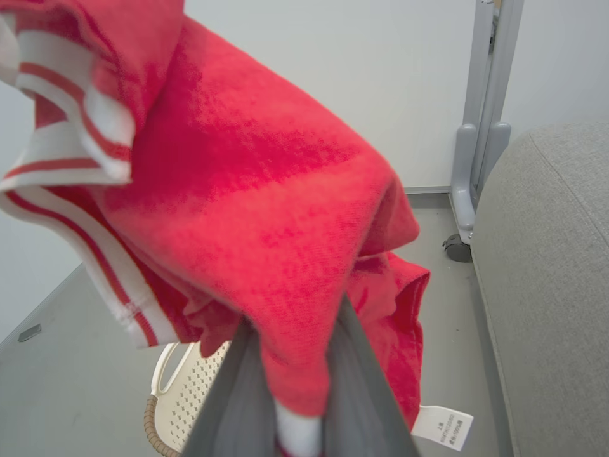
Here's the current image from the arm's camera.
Guess how far the point at (444, 311) is from the lens. I need it in meters. Tell me briefly.
=> Around 0.607 metres.
Report the depth value at the point at (2, 393). I need it in meters. Tell me briefly.
=> Depth: 0.615 metres.
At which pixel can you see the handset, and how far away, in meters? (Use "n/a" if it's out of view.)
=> n/a
